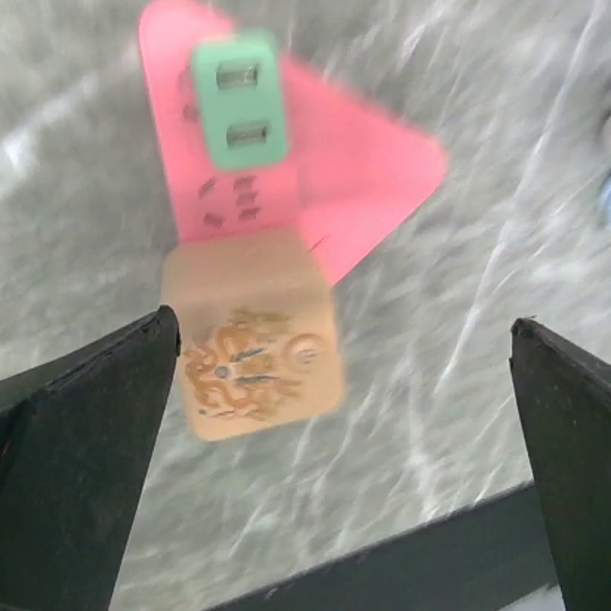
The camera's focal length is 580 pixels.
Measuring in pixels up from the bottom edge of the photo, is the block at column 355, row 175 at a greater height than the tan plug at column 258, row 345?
Yes
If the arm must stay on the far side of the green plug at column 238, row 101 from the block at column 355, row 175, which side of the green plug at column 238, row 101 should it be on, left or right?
Left
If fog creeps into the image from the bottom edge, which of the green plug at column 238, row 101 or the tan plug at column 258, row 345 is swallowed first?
The tan plug
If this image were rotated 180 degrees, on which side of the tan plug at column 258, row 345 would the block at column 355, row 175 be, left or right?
Left
